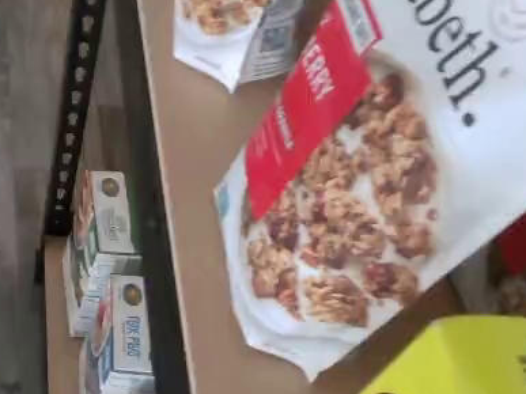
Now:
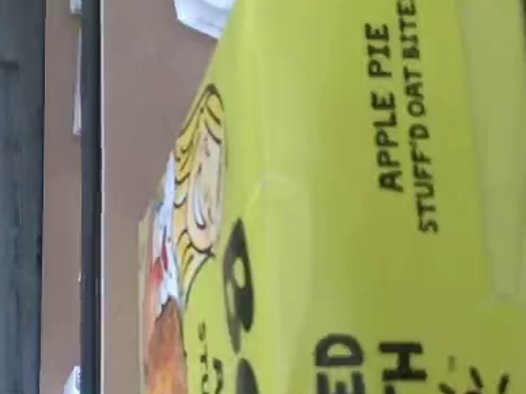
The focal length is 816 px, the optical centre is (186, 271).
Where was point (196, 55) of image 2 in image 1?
[263, 370]
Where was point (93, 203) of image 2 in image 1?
out of view
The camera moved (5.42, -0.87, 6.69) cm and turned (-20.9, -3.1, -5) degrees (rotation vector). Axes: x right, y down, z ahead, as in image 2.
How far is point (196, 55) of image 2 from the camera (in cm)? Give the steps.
Same point in image 1: (263, 370)
Lens distortion: small
Without the rotation = (263, 370) rotated by (20.9, 3.1, 5) degrees = (315, 76)
Disparity in x = 315 - 196 = 119 px
Pixels from centre = 315 - 186 = 129 px
Depth = (focal length * move right - pixels from centre * move ahead) / disparity = (816 * 5.42 - 129 * 6.69) / 119 = (4422.72 - 863.01) / 119 = 3559.71 / 119 = 29.9 cm
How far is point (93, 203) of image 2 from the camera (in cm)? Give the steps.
Same point in image 1: out of view, so can't triangulate
Depth ~ 30.2 cm
